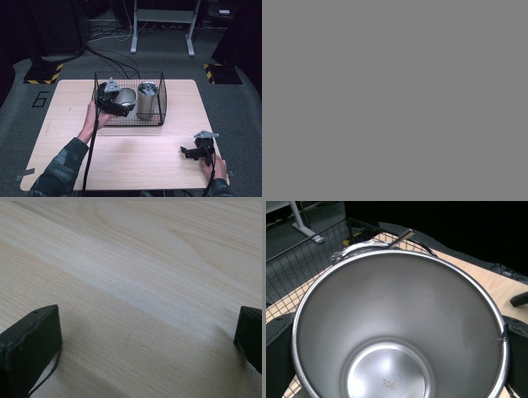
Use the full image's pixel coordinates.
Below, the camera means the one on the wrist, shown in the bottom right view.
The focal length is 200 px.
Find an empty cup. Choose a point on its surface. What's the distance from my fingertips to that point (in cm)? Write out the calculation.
Where the fingertips would meet: at (393, 324), depth ~ 11.4 cm
Empty cup: at (398, 315), depth ~ 12.0 cm
Ahead = object depth - fingertip depth = 12.0 - 11.4 = 0.6 cm
Right of the fingertips ~ 0.3 cm
Down from the fingertips ~ -0.5 cm
Total distance = sqrt(ahead**2 + right**2 + down**2) = sqrt(0.6**2 + 0.3**2 + (-0.5)**2) = 0.8 cm
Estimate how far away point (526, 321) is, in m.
0.375
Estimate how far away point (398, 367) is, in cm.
11.8
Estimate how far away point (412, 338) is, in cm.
12.3
